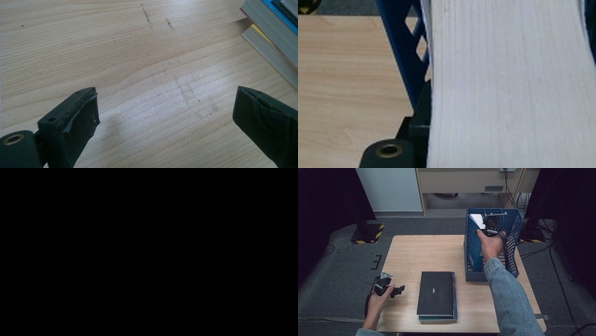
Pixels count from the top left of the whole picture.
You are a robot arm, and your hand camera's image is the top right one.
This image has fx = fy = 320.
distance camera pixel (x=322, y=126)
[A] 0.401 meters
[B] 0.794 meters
A
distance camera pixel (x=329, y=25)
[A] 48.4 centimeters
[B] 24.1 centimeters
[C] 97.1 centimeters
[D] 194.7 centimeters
A
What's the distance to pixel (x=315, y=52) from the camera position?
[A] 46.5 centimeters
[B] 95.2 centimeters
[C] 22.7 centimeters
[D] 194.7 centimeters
A
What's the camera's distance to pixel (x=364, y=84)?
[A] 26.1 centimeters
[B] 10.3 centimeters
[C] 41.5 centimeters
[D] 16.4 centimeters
C
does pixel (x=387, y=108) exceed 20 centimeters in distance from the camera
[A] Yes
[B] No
A
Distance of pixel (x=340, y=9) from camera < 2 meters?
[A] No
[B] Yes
B
